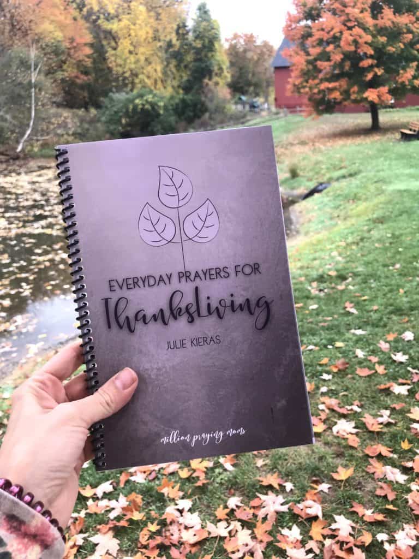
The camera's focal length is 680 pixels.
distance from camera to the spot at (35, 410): 459 mm
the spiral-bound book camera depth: 469 mm
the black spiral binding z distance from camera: 467 mm
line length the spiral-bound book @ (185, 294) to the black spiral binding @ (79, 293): 72 mm
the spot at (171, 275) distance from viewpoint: 469 mm
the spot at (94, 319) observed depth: 467 mm
